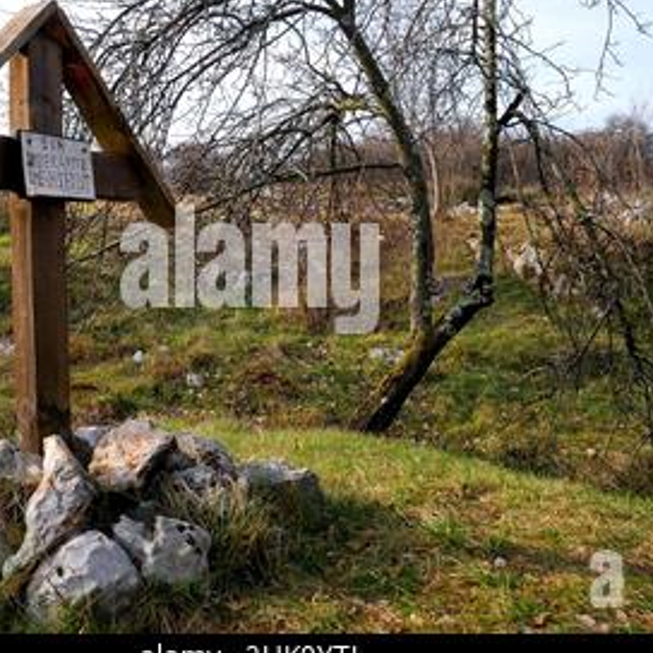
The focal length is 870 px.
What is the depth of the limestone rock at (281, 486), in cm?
409.8
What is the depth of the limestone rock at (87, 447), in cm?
422.5
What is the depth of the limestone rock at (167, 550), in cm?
334.4
